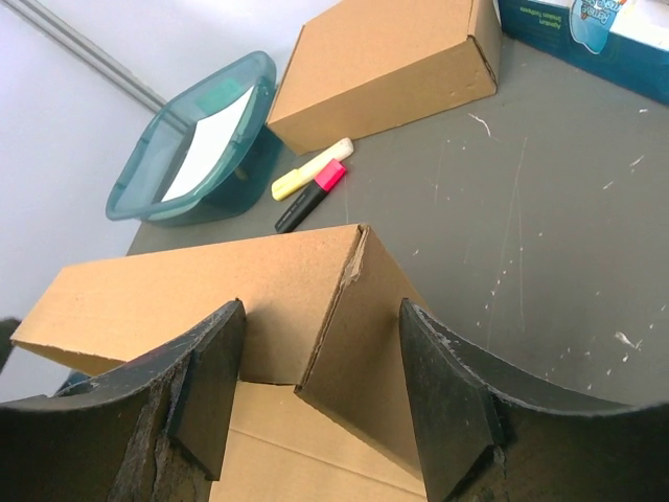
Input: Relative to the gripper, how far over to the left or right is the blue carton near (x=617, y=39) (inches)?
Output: Right 7.8 inches.
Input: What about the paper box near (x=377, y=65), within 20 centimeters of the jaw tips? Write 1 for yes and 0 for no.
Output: 0
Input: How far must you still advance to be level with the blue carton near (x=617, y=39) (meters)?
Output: 0.210 meters.
